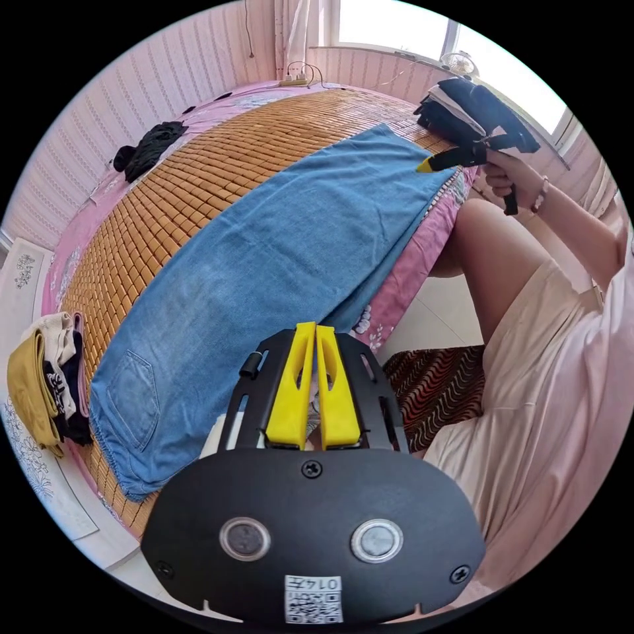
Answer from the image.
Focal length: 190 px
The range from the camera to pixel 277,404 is 71 millimeters.
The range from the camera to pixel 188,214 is 275 millimeters.
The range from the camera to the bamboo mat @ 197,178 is 302 millimeters.
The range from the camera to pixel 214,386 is 192 millimeters.
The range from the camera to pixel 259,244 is 242 millimeters.
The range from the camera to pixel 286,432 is 61 millimeters.
